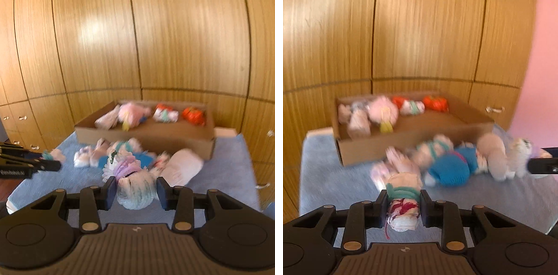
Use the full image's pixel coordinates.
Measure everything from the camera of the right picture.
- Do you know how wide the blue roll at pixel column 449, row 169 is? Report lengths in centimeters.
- about 5.6 centimeters
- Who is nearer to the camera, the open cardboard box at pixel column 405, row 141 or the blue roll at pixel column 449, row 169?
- the blue roll
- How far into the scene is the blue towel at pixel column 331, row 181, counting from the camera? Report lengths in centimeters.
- about 25.8 centimeters
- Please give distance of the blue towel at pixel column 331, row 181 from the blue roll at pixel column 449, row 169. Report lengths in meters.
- about 0.183 meters
